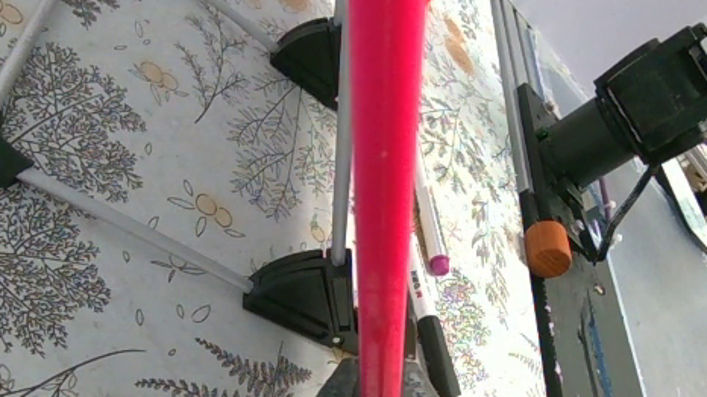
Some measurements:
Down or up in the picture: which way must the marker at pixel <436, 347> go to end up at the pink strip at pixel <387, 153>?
Up.
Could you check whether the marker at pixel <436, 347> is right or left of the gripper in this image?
Right.
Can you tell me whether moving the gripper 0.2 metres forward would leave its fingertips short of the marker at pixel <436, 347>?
No.
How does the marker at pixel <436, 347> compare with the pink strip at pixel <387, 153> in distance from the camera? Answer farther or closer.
Farther.
